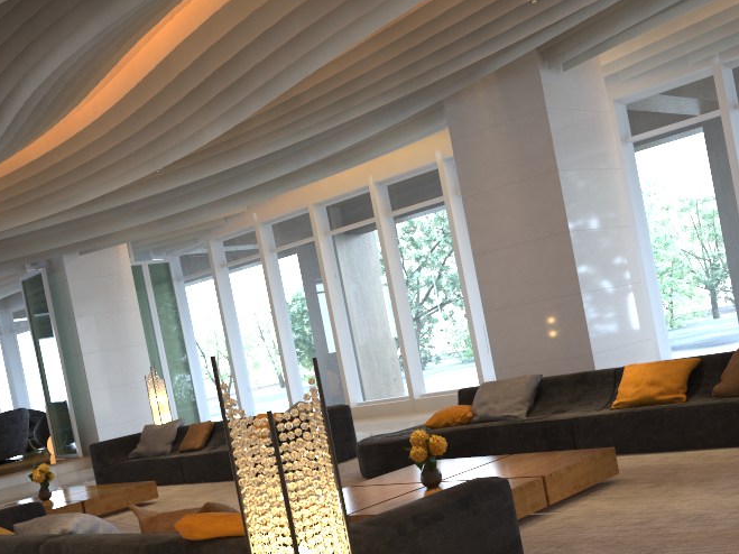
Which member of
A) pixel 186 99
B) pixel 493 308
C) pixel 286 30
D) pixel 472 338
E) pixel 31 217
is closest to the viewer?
pixel 286 30

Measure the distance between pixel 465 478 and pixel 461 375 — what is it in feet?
27.8

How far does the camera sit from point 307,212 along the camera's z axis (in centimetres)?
1639

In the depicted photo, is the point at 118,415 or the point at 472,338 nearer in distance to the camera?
the point at 472,338

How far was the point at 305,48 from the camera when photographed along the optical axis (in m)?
8.32

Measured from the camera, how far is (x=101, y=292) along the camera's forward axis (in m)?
17.0

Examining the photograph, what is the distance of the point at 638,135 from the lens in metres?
12.2

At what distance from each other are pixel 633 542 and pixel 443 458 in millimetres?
3581

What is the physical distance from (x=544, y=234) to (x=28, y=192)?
21.2ft

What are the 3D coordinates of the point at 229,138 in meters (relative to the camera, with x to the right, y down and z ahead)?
(-1.60, -1.57, 11.57)

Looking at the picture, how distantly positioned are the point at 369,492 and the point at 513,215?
488 centimetres

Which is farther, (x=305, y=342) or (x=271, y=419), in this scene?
(x=305, y=342)

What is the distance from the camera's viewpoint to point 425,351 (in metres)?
14.9

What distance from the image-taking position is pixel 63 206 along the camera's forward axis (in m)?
12.6

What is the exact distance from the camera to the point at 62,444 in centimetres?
1695

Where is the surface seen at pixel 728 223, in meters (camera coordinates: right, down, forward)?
(4.17, -0.62, 11.53)

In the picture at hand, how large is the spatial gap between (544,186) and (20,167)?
245 inches

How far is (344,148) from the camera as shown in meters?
13.1

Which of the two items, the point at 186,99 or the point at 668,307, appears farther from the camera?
the point at 668,307

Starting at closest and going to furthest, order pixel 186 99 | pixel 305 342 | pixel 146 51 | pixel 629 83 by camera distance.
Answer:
pixel 146 51, pixel 186 99, pixel 629 83, pixel 305 342

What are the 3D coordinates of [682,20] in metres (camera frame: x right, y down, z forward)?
(3.35, -2.73, 10.82)

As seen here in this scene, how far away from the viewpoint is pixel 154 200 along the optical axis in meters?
14.3

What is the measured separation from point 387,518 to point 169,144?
8.14 metres
